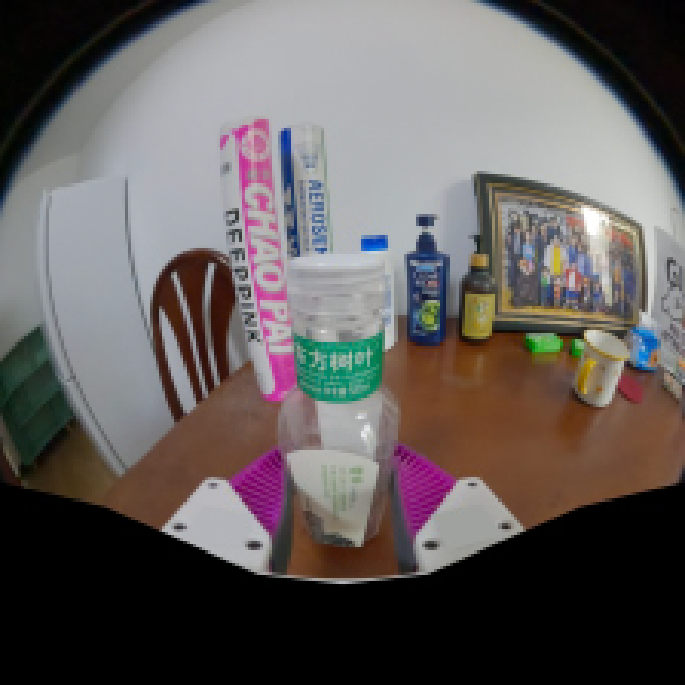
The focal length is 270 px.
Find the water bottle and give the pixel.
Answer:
(337,383)

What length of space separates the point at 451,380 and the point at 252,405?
0.955ft

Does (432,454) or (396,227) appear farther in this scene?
(396,227)

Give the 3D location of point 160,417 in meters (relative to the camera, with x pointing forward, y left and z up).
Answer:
(1.030, 0.893, -0.371)

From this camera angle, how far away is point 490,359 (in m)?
0.41

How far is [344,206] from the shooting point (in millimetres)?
573

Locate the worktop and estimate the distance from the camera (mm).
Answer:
[506,429], 263 mm

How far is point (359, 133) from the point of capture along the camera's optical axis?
484 millimetres

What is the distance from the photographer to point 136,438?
33.99 inches

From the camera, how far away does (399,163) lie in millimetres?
499

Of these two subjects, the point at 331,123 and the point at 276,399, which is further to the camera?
the point at 331,123

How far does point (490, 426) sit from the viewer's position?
27.3 centimetres

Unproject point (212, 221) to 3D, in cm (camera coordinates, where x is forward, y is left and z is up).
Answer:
(69.8, 40.9, 37.1)

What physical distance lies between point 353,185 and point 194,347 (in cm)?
59.7

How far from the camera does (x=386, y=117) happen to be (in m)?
0.45

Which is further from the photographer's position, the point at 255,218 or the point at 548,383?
the point at 548,383

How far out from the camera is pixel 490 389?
33.8 centimetres

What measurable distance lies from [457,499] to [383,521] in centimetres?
14.3

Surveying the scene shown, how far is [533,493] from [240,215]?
0.43 metres
